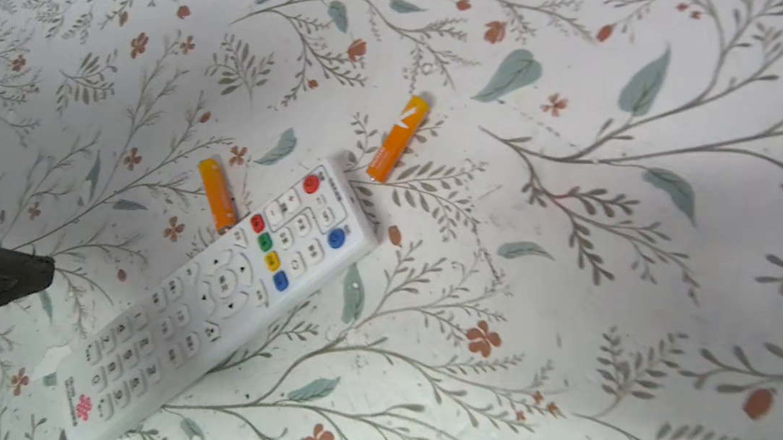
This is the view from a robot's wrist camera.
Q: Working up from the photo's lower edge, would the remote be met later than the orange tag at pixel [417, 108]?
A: no
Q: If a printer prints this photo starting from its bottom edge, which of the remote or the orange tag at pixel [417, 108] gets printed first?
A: the remote
